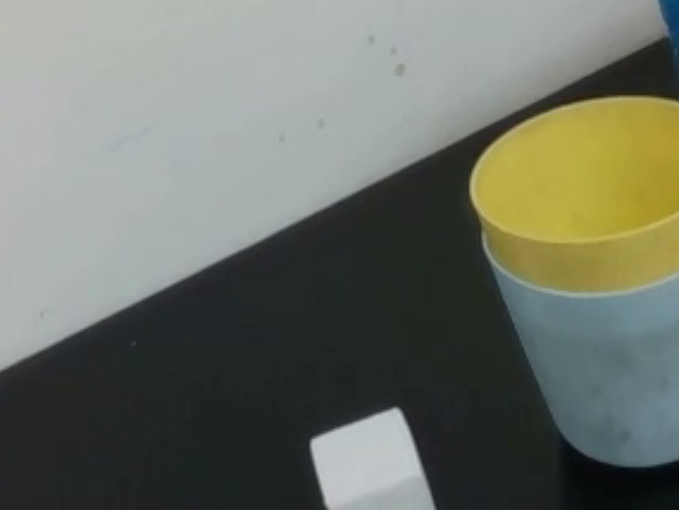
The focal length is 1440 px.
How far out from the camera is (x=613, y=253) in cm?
43.3

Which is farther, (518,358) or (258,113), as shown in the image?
(258,113)

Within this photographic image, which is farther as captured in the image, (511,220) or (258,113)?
(258,113)

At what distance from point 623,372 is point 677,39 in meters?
0.135

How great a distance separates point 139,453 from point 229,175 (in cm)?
14.2

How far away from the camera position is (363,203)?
0.685m

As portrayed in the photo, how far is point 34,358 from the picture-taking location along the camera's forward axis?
64.7cm

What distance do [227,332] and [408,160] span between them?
0.133 m

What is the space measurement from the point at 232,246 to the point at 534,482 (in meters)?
0.218

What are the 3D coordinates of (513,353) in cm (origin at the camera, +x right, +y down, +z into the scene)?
(6.8, 3.9, 56.5)

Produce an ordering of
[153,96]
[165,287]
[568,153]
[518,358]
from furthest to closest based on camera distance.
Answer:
[165,287]
[153,96]
[518,358]
[568,153]

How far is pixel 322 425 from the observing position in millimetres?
560

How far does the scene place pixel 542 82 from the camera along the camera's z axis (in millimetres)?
708

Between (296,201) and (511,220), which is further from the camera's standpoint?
(296,201)

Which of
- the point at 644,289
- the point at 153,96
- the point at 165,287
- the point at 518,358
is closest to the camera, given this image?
the point at 644,289

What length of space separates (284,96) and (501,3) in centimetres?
11.3

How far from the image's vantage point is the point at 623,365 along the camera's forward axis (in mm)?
460

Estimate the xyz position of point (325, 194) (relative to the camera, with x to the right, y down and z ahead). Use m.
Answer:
(-0.007, -0.029, 0.681)

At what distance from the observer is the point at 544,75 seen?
70.6 cm

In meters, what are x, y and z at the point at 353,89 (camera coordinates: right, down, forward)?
(0.006, -0.075, 0.658)

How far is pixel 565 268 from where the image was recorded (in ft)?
1.445

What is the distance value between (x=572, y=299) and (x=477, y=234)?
0.194m

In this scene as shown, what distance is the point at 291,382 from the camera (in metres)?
0.586
